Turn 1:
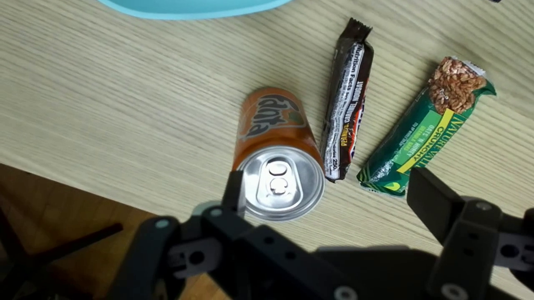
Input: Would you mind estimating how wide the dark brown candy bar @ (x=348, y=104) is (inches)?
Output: 1.1 inches.
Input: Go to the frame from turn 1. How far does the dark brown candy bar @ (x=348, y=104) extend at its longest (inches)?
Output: 5.1 inches.
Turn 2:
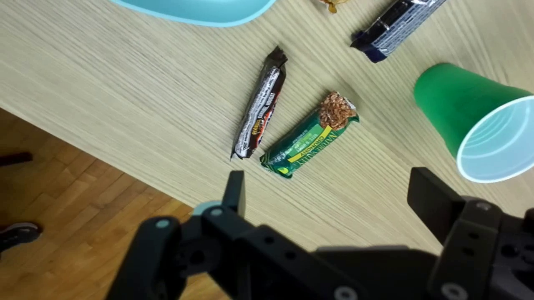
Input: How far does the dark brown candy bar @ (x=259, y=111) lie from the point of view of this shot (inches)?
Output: 12.8 inches.
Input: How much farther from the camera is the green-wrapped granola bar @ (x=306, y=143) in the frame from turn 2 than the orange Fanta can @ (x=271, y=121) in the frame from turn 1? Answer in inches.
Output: 6.4 inches.
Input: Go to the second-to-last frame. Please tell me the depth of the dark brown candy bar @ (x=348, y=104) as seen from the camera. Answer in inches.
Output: 9.4 inches.
